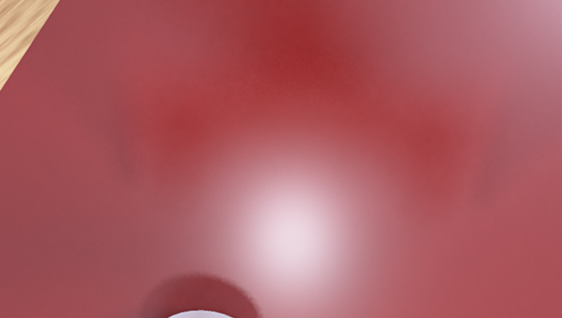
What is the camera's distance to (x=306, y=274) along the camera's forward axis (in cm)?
15.0

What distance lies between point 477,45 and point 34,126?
117mm

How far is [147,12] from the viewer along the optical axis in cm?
12.1

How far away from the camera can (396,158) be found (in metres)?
0.14

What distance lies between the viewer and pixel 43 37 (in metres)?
0.12

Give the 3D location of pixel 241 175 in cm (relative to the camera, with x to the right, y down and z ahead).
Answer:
(-1.1, 0.5, 13.8)

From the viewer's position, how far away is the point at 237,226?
0.473 feet

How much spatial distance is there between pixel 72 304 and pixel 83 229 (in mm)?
29

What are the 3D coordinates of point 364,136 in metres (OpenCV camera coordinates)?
(0.022, -0.006, 0.133)

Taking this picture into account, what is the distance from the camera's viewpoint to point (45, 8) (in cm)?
12.2

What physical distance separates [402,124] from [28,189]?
106 mm

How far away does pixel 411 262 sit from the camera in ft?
0.49

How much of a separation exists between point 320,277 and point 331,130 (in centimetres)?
4.7

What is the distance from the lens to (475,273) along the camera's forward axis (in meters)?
0.15

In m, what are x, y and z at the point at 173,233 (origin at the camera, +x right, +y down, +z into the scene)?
(-0.032, 0.022, 0.145)

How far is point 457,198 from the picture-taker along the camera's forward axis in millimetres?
140

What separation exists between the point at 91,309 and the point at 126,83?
0.08m
